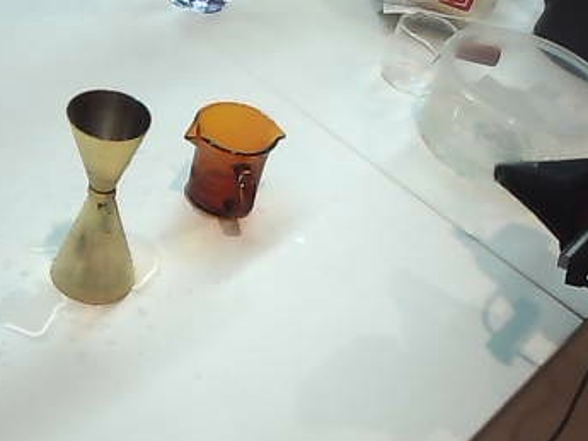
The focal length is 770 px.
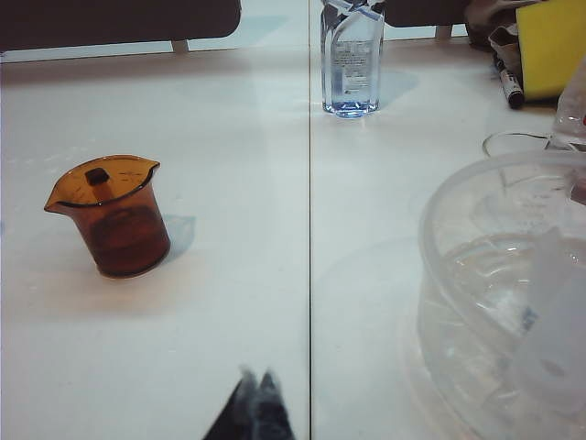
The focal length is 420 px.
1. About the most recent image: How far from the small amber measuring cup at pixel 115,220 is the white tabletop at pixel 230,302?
0.085 m.
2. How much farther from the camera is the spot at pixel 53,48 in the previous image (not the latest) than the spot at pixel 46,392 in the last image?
0.428 m.
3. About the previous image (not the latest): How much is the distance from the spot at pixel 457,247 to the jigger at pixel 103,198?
0.282 m.
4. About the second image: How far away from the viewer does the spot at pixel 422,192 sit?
0.333 m.
